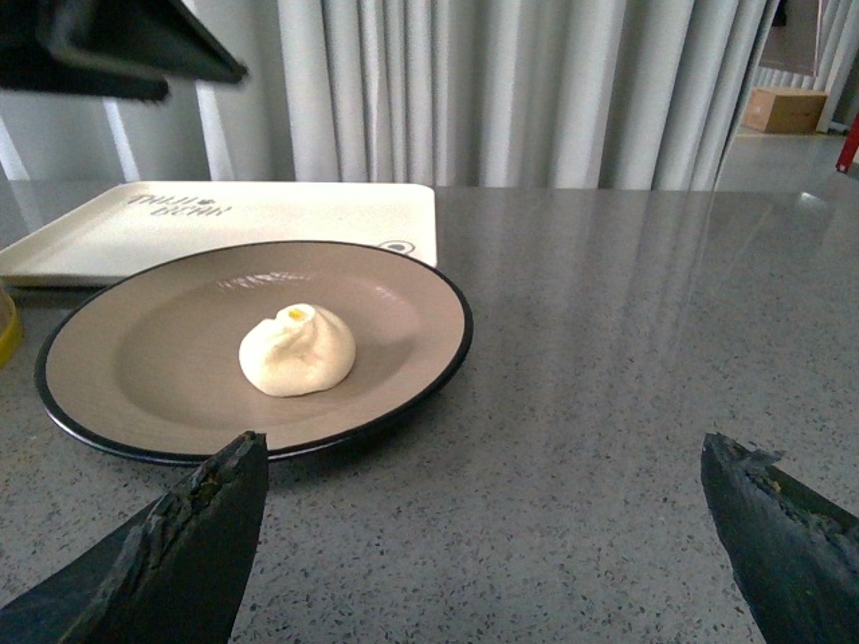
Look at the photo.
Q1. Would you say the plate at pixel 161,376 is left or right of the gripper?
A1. left

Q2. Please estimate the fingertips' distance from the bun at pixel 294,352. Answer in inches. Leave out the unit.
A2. 7.1

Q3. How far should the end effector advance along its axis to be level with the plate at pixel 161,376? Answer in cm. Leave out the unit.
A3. 16.4

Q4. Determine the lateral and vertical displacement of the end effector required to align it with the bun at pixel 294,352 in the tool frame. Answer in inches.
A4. left 3.0; down 2.8

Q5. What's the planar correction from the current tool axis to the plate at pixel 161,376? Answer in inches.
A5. left 6.2; down 3.9

